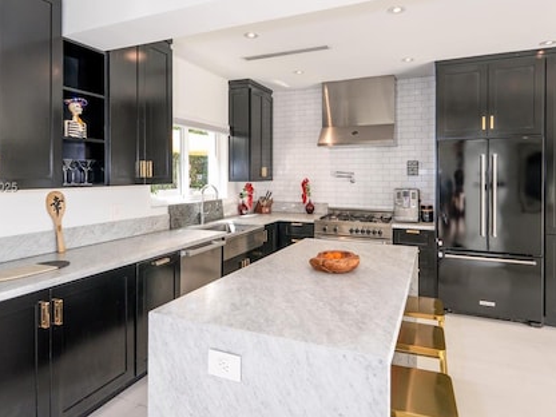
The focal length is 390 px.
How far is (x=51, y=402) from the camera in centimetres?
212

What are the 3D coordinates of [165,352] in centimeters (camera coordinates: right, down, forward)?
(-43, 55, 151)

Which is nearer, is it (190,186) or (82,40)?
(82,40)

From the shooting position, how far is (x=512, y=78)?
382cm

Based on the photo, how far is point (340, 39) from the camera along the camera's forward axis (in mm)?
3384

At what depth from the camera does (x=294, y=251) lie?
2752 millimetres

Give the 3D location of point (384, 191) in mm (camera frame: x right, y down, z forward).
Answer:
(1373, -226, 5049)

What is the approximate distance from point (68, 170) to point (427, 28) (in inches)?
117

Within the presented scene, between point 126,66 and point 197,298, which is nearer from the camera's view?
point 197,298

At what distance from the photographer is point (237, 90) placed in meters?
4.90

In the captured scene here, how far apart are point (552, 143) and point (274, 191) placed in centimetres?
333

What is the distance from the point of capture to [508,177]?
3881 millimetres

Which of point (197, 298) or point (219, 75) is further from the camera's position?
point (219, 75)

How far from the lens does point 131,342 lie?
8.74 feet

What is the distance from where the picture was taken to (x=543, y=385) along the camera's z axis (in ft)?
9.42

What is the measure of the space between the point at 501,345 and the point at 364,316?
2.67m

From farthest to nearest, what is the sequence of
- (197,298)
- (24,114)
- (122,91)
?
(122,91) > (24,114) > (197,298)

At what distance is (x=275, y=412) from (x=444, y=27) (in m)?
3.10

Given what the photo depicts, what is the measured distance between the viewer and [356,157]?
5189 millimetres

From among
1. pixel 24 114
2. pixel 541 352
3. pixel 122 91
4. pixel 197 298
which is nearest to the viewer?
pixel 197 298

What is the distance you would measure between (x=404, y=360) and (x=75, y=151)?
109 inches

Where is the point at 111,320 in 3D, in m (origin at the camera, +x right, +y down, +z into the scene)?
(-1.04, 0.69, 2.46)

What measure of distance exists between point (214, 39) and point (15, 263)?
232 centimetres
